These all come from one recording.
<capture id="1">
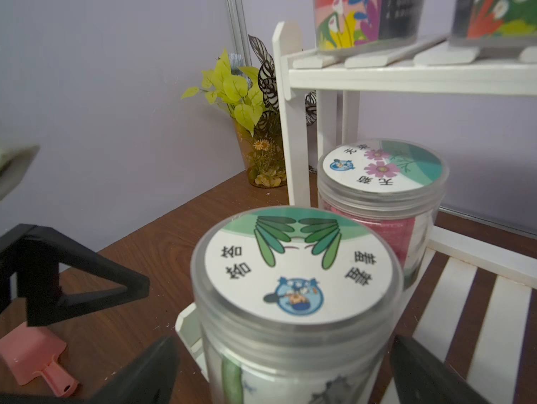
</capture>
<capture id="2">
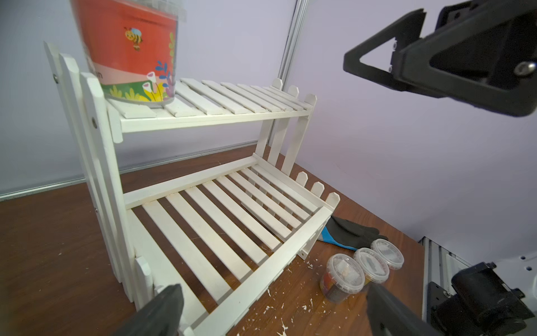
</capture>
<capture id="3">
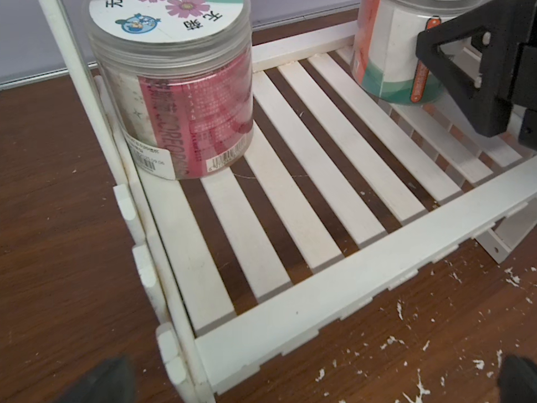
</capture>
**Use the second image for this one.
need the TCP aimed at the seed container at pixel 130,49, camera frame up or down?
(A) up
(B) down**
A

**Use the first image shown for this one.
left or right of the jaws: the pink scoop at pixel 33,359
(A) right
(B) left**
B

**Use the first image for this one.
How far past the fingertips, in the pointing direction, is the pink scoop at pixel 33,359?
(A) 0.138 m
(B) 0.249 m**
A

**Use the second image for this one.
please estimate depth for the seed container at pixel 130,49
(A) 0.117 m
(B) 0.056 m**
A

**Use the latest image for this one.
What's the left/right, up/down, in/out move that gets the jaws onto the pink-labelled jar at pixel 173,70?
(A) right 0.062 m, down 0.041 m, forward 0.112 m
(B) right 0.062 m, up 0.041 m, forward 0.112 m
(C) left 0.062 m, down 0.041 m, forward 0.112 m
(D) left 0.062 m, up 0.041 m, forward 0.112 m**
D

